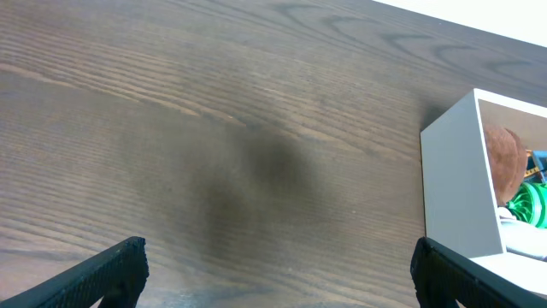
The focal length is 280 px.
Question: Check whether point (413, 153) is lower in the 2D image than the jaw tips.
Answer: nope

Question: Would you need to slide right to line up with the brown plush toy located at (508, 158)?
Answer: yep

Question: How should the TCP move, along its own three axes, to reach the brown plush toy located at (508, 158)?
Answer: 25.2 cm right, 6.3 cm down and 19.5 cm forward

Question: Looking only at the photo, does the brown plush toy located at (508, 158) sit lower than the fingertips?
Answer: nope

